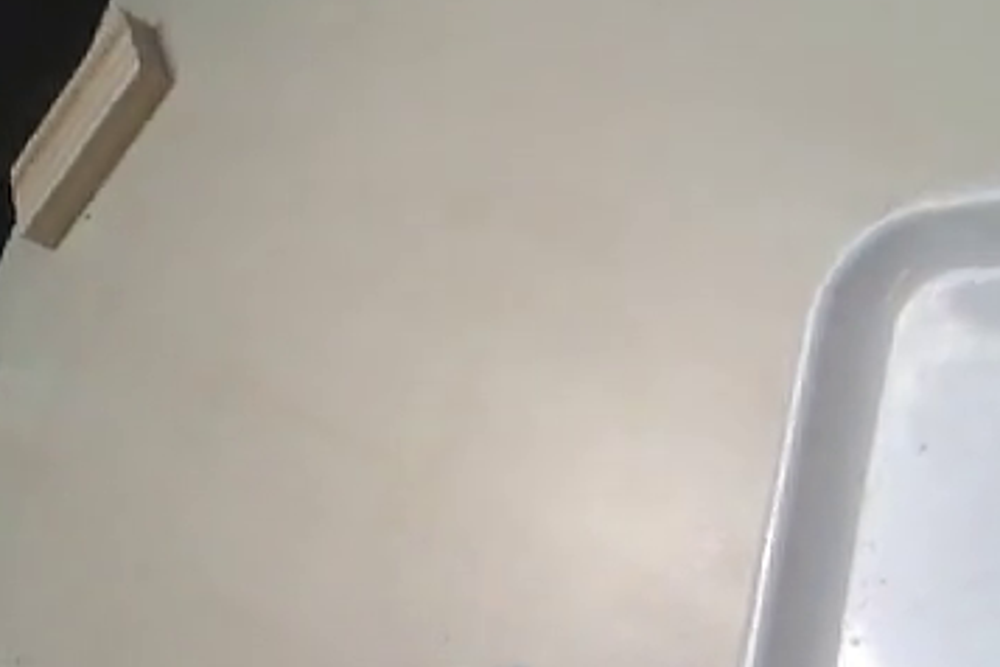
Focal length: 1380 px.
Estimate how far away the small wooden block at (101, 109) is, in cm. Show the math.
Physical span ≈ 11.8 cm
Edges: (26, 234), (152, 28)
Apparent span = √((152 − 26)² + (234 − 28)²) = 241 px
Depth = focal length × physical span / apparent span = 1380 × 11.8 / 241 = 67.6 cm
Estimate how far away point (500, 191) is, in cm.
44.0
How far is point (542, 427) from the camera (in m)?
0.396
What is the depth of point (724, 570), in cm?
33.5
